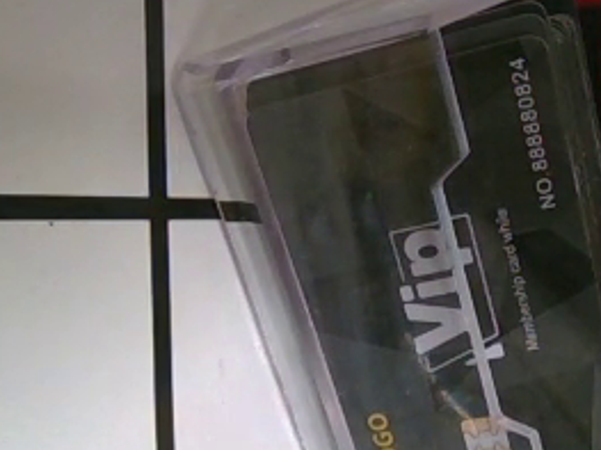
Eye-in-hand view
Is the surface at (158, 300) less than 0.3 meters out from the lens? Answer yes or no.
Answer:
Yes.
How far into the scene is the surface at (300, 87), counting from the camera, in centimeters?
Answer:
That's 16.5 centimeters.
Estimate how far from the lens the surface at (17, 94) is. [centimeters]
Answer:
That's 14.6 centimeters.
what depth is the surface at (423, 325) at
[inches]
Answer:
About 6.6 inches from the camera.
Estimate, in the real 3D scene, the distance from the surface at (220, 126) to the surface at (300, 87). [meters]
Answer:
My estimate is 0.018 meters.
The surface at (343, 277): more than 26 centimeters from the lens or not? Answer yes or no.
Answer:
No.
